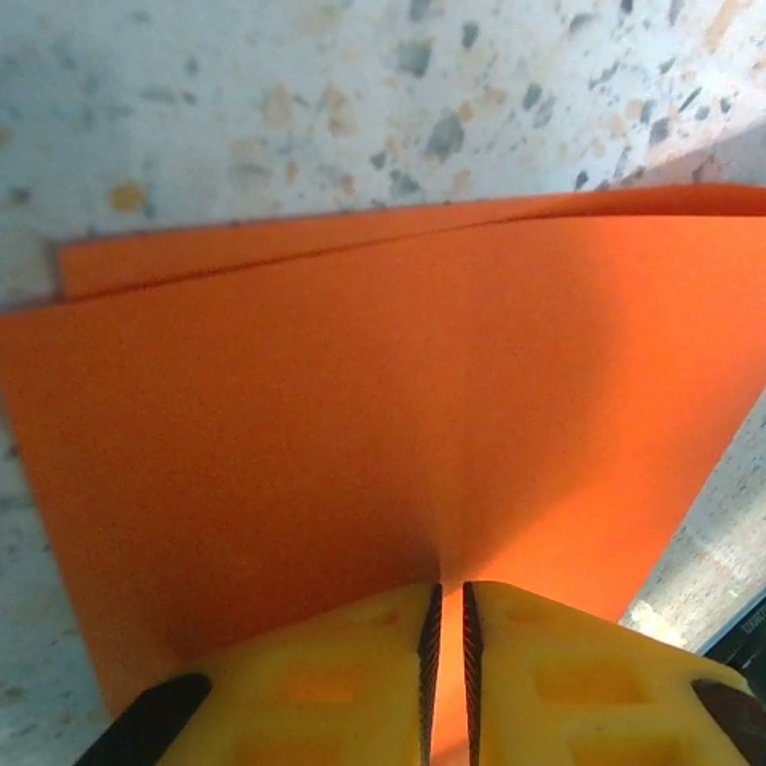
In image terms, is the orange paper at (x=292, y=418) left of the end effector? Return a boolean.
true

